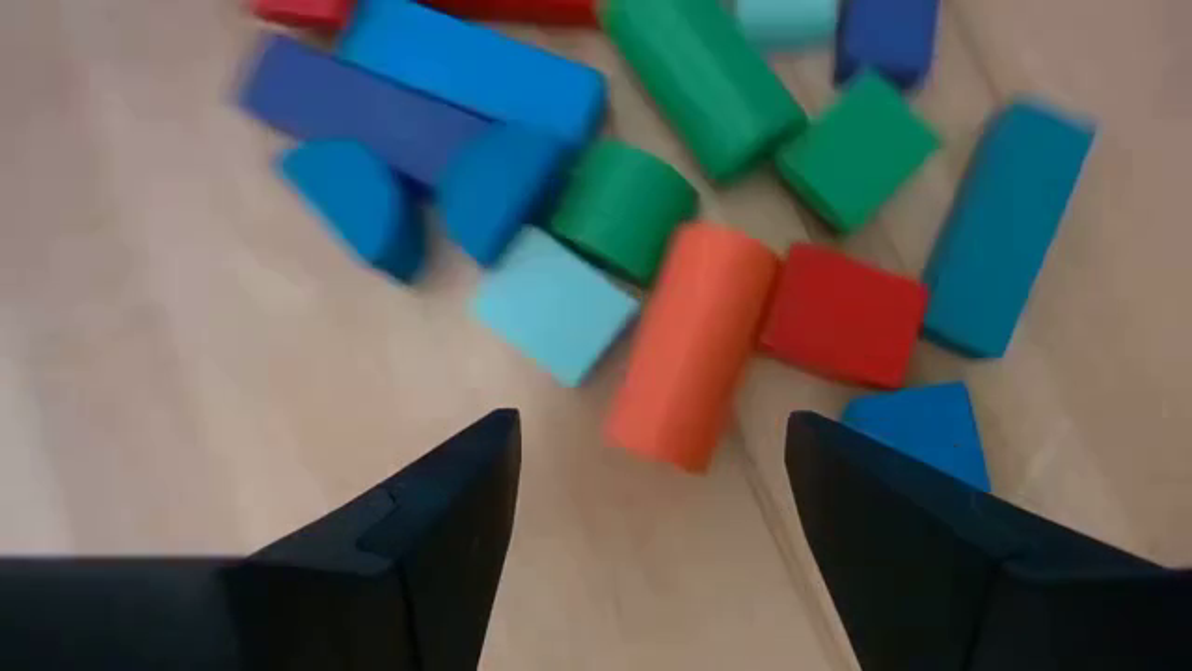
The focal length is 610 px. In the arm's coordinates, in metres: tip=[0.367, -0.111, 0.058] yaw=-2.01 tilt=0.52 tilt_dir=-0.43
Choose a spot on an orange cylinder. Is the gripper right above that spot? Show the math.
Orange cylinder: at (690, 340)
Spot straight below the gripper: (644, 446)
Error right in the picture ≈ 0.011 m
Error up in the picture ≈ 0.025 m
Picture right, in the arm's axes = (cos(yaw), sin(yaw)) = (cos(-2.01), sin(-2.01)) = (-0.425, -0.905)
Picture up, in the arm's axes = (-sin(yaw), cos(yaw)) = (0.905, -0.425)
Move = error right * picture right + error up * picture up = 0.011 * (-0.425, -0.905) + 0.025 * (0.905, -0.425) = (0.018, -0.021) m
Target = tip + move = (0.367, -0.111) + (0.018, -0.021) = (0.385, -0.132) m
Length of the move = sqrt(0.018^2 + (-0.021)^2) = 0.028 m
Lined up (within 0.02 m)? 0.028 >= 0.02, so no
